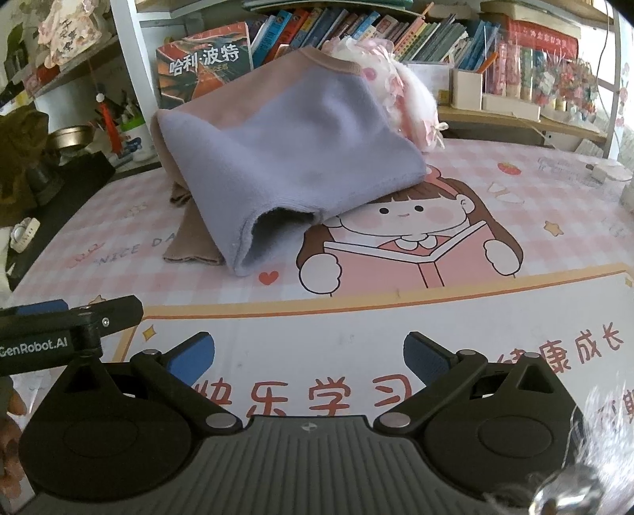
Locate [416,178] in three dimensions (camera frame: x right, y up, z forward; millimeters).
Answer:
(123, 95, 304)

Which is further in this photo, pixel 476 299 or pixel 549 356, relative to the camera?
pixel 476 299

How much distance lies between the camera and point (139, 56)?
1.157 ft

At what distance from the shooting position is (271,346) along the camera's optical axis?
0.644ft

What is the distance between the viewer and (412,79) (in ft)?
1.058

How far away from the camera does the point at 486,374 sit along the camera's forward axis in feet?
0.243

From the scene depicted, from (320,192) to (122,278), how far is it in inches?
8.88

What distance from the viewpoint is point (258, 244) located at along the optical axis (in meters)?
0.263

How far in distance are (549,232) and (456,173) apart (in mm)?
145

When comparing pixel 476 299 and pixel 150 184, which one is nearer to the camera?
pixel 476 299

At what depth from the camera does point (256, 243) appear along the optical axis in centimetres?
26.3

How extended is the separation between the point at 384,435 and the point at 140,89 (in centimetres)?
57.9

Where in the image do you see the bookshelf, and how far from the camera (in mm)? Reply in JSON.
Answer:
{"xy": [356, 27], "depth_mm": 379}

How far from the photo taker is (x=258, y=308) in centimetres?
22.2

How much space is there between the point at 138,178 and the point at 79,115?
1.470 feet

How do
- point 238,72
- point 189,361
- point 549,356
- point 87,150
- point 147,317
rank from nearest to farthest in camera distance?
point 189,361
point 549,356
point 147,317
point 238,72
point 87,150

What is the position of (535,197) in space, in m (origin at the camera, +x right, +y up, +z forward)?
(0.282, 0.082, 0.277)

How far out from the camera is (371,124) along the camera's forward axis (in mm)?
327
